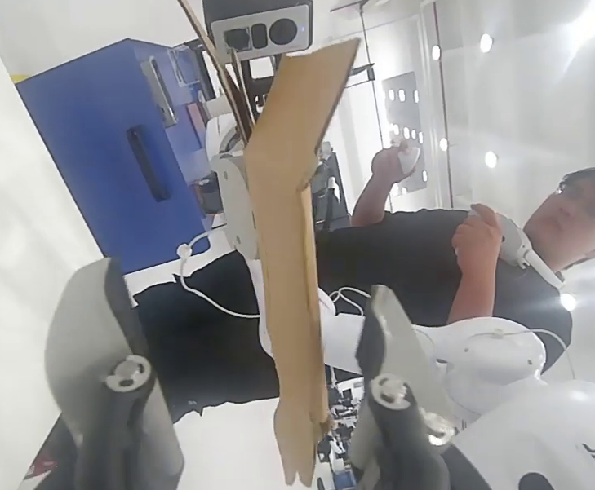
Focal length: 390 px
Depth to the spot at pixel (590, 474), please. 27.6 centimetres
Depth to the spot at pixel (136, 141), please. 71.3 centimetres
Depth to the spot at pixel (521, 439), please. 33.0 centimetres
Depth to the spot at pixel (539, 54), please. 550.4 centimetres
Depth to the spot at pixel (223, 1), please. 25.4 centimetres
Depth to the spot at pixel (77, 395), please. 7.6 centimetres
